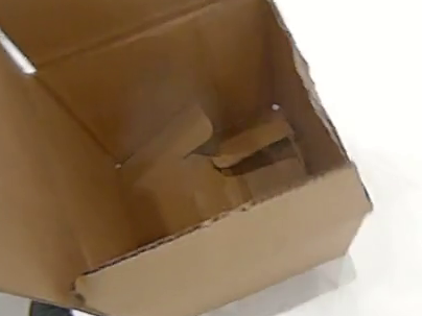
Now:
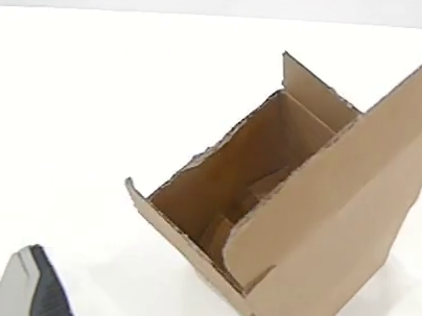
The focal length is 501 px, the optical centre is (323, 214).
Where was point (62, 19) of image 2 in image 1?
out of view
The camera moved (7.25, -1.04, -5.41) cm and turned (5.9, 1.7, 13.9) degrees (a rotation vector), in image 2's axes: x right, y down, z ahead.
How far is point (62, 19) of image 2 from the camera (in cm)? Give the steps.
In image 1: out of view, so can't triangulate
Estimated depth ~ 34.4 cm
